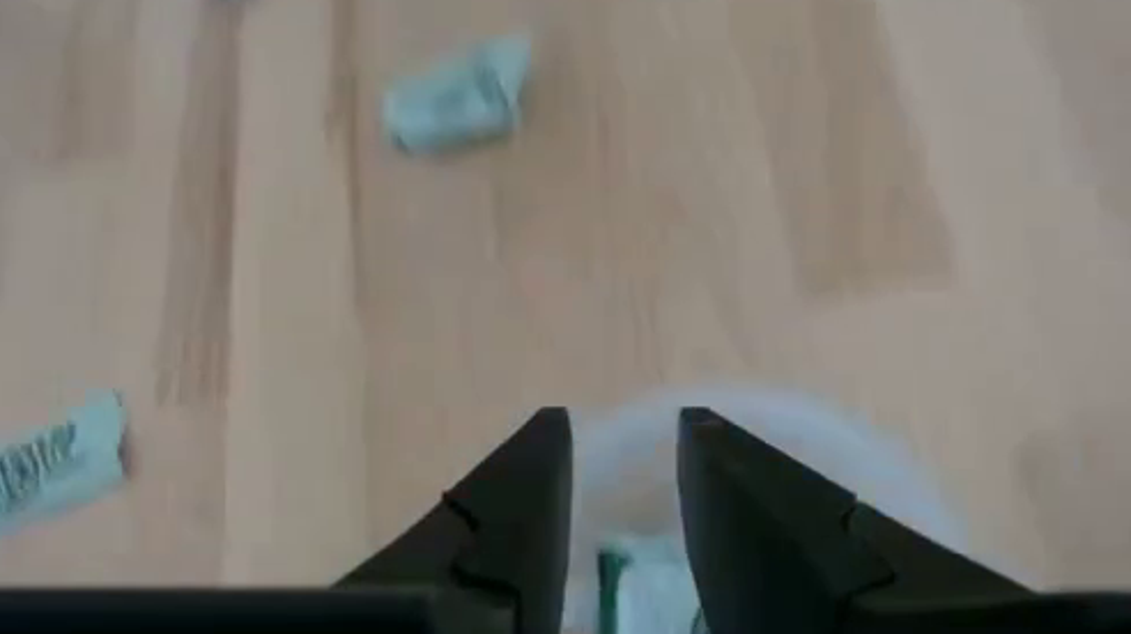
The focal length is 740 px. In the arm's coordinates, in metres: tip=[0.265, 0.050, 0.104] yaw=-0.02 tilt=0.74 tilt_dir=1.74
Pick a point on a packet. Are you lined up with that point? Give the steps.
Packet: pixel (649, 605)
Going straight down, the gripper lands at: (654, 510)
Error right in the picture ≈ -0.002 m
Error up in the picture ≈ -0.025 m
Picture right, in the arm's axes = (cos(yaw), sin(yaw)) = (cos(-0.02), sin(-0.02)) = (1.000, -0.020)
Picture up, in the arm's axes = (-sin(yaw), cos(yaw)) = (0.020, 1.000)
Move = error right · picture right + error up · picture up = -0.002 · (1.000, -0.020) + (-0.025) · (0.020, 1.000) = (-0.003, -0.025) m
Goal = tip + move = (0.265, 0.050) + (-0.003, -0.025) = (0.262, 0.025) m
Length of the move = √((-0.003)² + (-0.025)²) = 0.025 m
Lined up (within 0.02 m)? 0.025 ≥ 0.02, so no
